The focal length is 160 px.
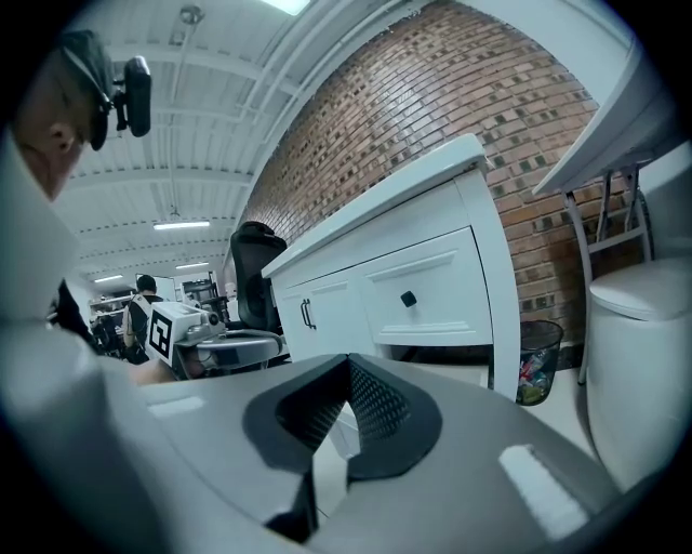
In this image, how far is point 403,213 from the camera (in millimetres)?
320

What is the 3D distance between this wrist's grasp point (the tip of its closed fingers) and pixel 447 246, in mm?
269

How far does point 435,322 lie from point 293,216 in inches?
62.60

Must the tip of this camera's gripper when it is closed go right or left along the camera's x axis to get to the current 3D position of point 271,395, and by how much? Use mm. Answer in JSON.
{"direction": "left", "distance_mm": 21}

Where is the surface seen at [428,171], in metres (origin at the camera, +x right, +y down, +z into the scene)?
(0.142, -0.181, 0.241)

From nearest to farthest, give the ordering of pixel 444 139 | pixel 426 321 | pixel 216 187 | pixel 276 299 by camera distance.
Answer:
pixel 426 321
pixel 444 139
pixel 276 299
pixel 216 187

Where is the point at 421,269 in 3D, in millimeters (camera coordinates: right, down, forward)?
(147, -10, 310)

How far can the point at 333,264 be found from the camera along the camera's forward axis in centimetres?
49.7

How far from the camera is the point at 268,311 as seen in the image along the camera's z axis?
99.8cm

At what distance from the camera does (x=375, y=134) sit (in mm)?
795

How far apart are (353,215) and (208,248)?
5399mm

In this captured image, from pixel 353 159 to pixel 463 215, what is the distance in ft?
3.187

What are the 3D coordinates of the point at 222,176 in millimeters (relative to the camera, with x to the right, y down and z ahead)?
(-2235, -1749, 2232)

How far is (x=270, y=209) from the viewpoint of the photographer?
1946mm

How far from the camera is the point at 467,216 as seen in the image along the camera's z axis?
0.773 ft

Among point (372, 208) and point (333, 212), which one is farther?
point (333, 212)

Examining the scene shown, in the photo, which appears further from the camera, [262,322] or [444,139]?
[262,322]

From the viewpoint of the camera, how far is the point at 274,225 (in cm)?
190.9

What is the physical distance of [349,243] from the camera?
439 mm

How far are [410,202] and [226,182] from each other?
341.8 cm

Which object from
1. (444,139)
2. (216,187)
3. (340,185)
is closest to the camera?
(444,139)

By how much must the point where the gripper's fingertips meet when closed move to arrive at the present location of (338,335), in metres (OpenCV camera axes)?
(-0.021, 0.152, 0.422)

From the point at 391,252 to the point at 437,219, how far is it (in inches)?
4.79

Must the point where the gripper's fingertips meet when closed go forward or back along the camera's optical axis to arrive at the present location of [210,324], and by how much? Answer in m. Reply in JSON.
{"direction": "forward", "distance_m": 0.088}

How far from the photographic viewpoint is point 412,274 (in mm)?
324

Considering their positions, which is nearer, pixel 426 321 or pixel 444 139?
pixel 426 321

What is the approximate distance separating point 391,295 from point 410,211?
0.189m
